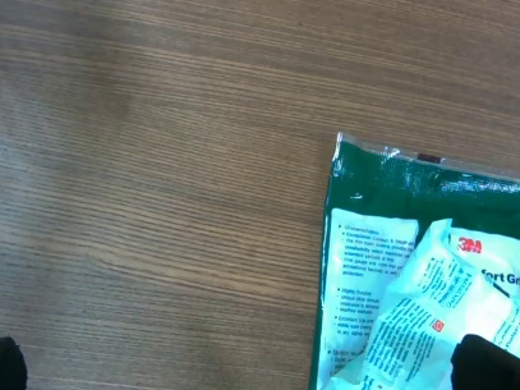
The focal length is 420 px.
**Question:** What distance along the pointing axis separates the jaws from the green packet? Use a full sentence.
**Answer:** In the pointing direction, the distance still to close between the jaws and the green packet is 160 mm.

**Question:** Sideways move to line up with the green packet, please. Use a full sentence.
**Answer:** In the left-right direction, the green packet is displaced from the claw by 94 mm right.

